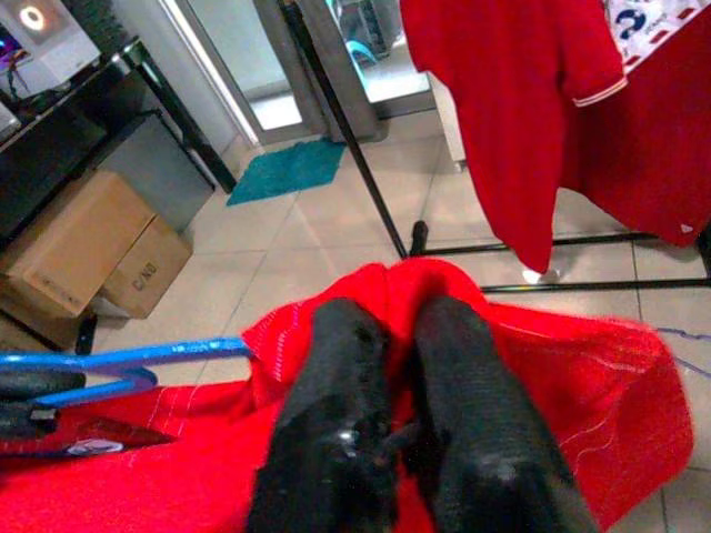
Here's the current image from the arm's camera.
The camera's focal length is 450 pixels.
Q1. Can you tell me whether the point at [501, 197] or the point at [414, 264] is closer to the camera?
A1. The point at [414, 264], it seems.

Q2. Find the distance between the point at [579, 287] and the camera. (Unit: inches)
A2. It's roughly 39in from the lens.

Q3. the point at [490, 207] vs the point at [582, 72], which is further away
A3. That's the point at [490, 207].

Q4. Can you estimate how far the point at [582, 72] is from the point at [490, 207]? (Unit: inches)
A4. Approximately 15in.

